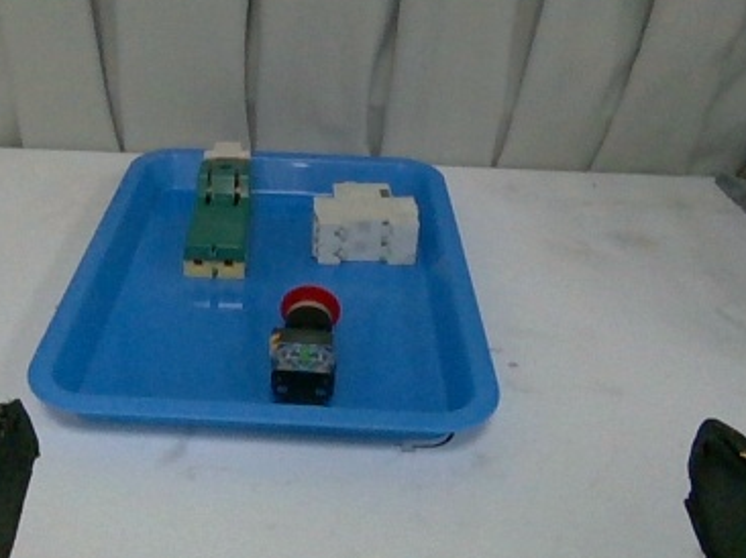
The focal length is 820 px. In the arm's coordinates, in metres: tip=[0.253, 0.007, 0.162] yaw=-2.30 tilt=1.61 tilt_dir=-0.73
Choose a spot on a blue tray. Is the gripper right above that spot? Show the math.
Blue tray: at (135, 355)
Going straight down, the gripper lands: below the picture
Gap right in the picture ≈ -0.090 m
Gap up in the picture ≈ 0.345 m
Picture right, in the arm's axes = (cos(yaw), sin(yaw)) = (cos(-2.30), sin(-2.30)) = (-0.666, -0.746)
Picture up, in the arm's axes = (-sin(yaw), cos(yaw)) = (0.746, -0.666)
Move = gap right * picture right + gap up * picture up = -0.090 * (-0.666, -0.746) + 0.345 * (0.746, -0.666) = (0.317, -0.163) m
Goal = tip + move = (0.253, 0.007) + (0.317, -0.163) = (0.570, -0.156) m
Distance to move = sqrt(0.317^2 + (-0.163)^2) = 0.356 m
Lined up (within 0.02 m)? 0.356 >= 0.02, so no
